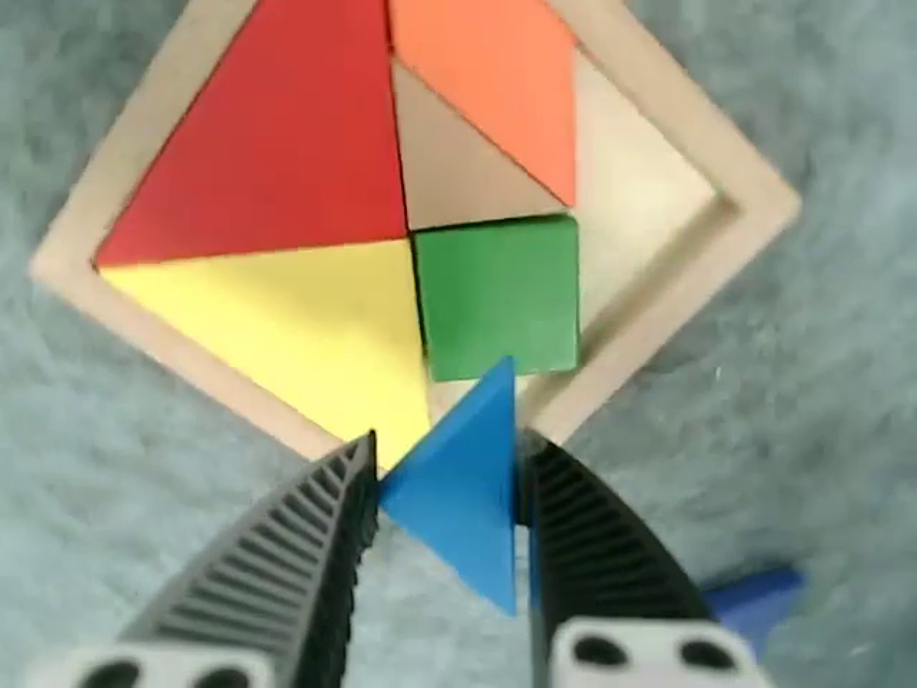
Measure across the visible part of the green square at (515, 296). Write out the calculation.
Actual size: about 3.4 cm
Edge pixels: (418, 305), (580, 291)
Apparent size = sqrt((580 - 418)^2 + (305 - 291)^2) = 163 px
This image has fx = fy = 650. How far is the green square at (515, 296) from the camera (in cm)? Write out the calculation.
Distance from the camera = focal length * actual size / apparent size = 650 * 3.4 / 163 = 13.6 cm
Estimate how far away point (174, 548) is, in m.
0.19
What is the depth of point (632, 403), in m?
0.16
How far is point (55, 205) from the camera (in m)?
0.13
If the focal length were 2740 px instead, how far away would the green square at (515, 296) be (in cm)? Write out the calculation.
Distance from the camera = focal length * actual size / apparent size = 2740 * 3.4 / 163 = 57.2 cm
